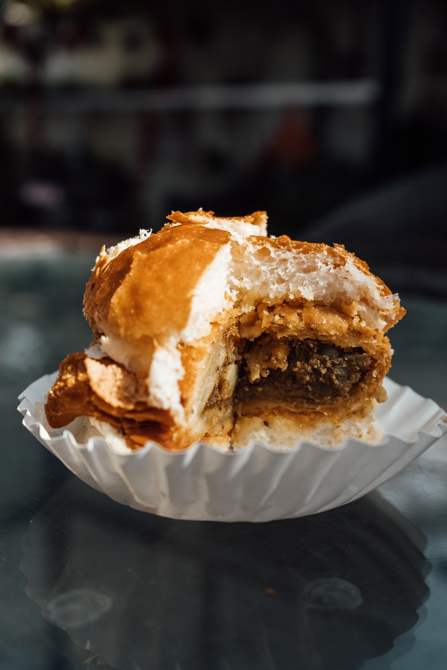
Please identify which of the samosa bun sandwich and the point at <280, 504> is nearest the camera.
the point at <280, 504>
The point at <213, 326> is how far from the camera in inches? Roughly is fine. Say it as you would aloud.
nine inches
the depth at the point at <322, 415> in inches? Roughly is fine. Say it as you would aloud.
ten inches
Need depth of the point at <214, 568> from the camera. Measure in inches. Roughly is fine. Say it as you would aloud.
eight inches
